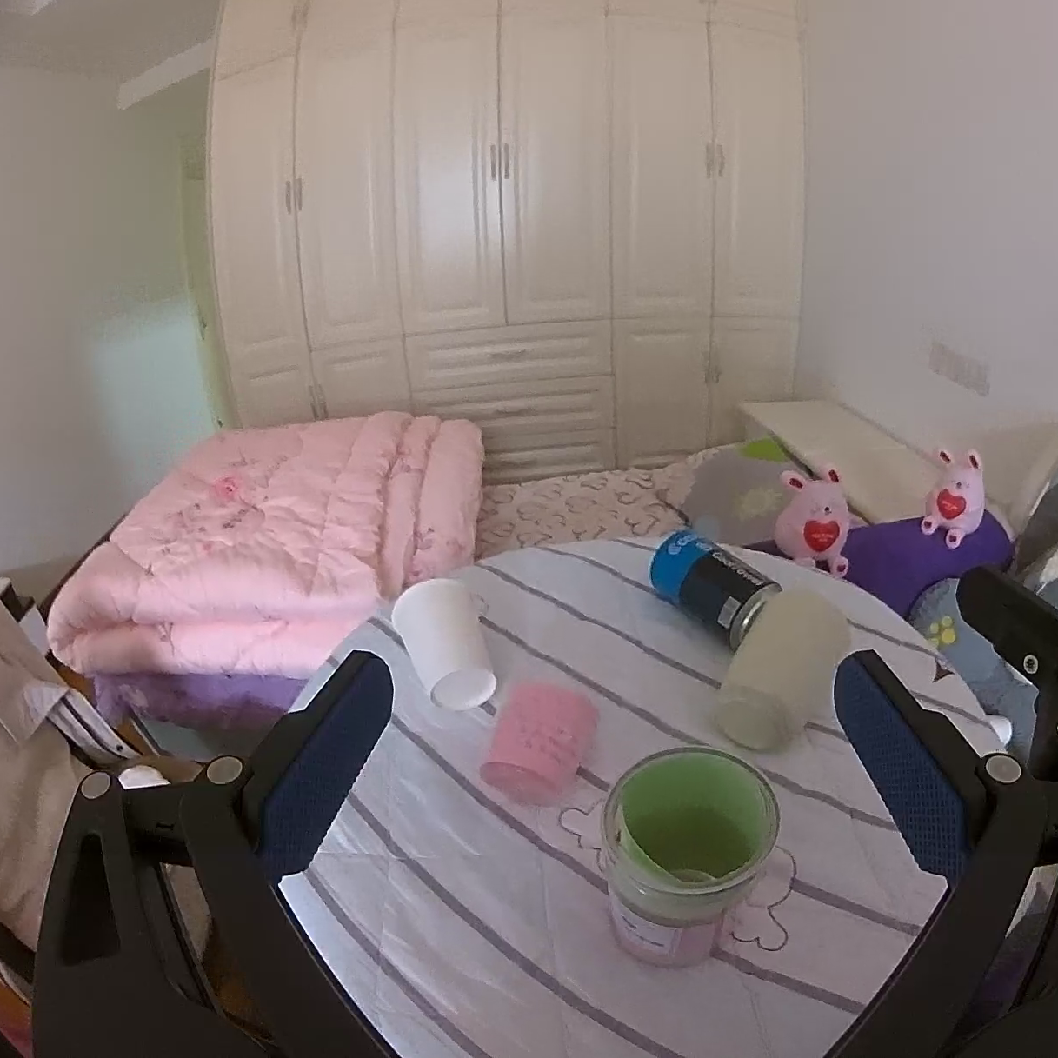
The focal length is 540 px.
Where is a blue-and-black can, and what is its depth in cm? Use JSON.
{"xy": [701, 578], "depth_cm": 43.2}
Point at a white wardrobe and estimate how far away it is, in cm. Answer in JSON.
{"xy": [508, 169], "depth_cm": 162.1}
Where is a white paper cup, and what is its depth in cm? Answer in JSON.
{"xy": [435, 617], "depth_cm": 37.6}
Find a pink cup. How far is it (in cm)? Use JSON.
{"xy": [546, 723], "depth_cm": 30.2}
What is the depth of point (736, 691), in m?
0.32
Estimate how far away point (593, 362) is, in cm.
198.9
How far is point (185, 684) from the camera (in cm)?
77.2
